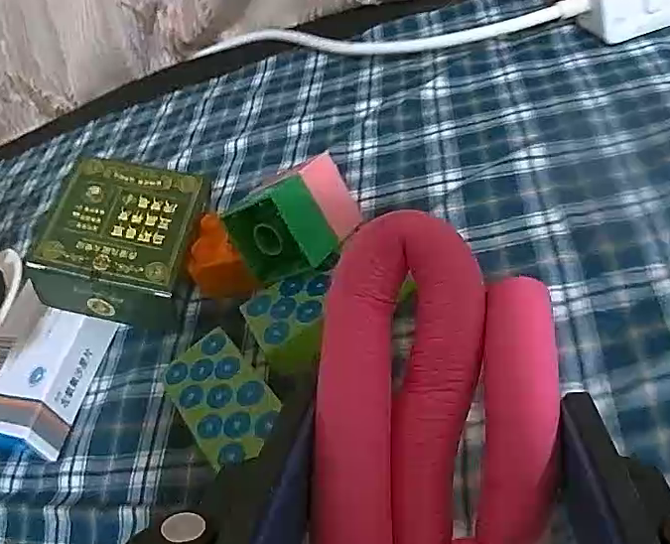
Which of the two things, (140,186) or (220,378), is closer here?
(220,378)

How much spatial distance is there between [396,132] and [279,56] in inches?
6.03

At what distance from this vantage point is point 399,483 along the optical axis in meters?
0.105

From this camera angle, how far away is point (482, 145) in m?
0.268

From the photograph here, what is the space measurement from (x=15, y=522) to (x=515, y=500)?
0.682ft

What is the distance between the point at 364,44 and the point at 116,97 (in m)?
0.228

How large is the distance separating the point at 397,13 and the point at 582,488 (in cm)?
36.7

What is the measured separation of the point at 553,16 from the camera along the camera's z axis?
0.291 metres

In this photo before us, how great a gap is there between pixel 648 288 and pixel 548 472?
0.113 metres

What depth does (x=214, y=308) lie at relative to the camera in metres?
0.254

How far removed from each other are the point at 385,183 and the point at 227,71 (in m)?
0.210

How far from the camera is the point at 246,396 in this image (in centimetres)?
19.7

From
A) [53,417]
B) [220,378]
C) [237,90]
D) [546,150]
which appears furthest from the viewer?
[237,90]

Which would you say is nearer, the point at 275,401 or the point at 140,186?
the point at 275,401

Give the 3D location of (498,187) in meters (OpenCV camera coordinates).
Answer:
(0.067, -0.035, 0.244)

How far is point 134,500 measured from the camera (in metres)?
0.201

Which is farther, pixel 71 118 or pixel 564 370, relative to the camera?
pixel 71 118

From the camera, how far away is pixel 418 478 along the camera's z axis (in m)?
0.105

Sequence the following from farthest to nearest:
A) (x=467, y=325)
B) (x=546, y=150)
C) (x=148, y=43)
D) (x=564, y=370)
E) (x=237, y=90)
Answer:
(x=148, y=43), (x=237, y=90), (x=546, y=150), (x=564, y=370), (x=467, y=325)

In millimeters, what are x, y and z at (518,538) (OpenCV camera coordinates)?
(30, 47, 97)

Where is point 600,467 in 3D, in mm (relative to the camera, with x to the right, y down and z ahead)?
(39, 30, 83)

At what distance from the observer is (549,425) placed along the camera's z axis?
0.103 metres

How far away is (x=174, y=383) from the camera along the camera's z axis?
0.213 meters
